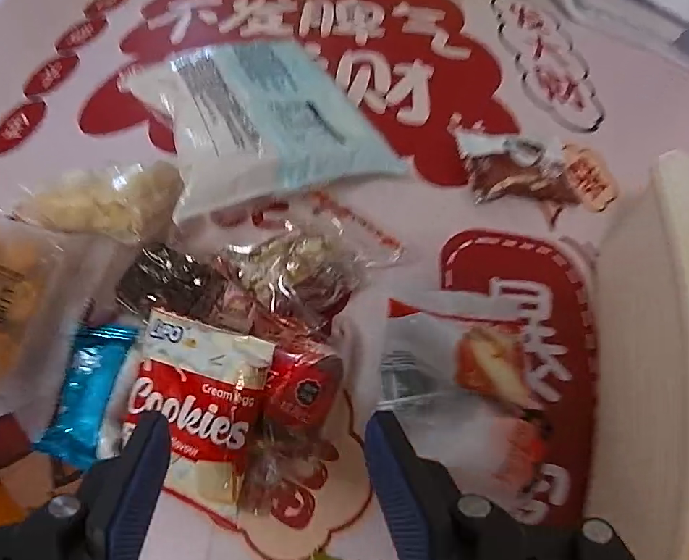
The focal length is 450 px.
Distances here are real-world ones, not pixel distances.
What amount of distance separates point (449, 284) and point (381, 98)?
0.461ft

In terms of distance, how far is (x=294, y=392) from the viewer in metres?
0.162

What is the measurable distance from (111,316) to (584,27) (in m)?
0.510

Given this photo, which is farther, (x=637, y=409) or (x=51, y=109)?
(x=51, y=109)

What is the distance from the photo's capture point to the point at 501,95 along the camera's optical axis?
0.295 meters

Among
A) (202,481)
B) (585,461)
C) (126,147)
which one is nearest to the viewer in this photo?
(202,481)

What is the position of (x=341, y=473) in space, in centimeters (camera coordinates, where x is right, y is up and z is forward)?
(0.1, -8.3, 17.9)

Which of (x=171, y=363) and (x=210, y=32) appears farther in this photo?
(x=210, y=32)

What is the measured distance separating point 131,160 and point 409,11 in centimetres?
27.2

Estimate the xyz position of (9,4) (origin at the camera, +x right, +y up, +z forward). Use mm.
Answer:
(-430, 394, 384)

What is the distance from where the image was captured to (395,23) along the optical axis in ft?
1.083

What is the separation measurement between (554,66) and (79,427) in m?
0.425

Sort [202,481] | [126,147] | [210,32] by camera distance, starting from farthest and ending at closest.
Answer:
1. [210,32]
2. [126,147]
3. [202,481]

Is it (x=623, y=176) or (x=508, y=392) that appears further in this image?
(x=623, y=176)

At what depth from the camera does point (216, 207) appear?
0.198 meters

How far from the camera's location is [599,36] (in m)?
0.366

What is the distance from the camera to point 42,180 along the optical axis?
24.2cm

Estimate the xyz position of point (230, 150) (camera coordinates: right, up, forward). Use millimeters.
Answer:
(-52, 62, 199)

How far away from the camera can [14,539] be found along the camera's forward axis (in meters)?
0.050

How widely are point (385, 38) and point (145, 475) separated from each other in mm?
343

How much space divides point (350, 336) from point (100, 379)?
4.60 inches

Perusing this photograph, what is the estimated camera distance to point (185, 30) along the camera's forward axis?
319mm

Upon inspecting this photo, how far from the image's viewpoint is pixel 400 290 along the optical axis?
0.220m
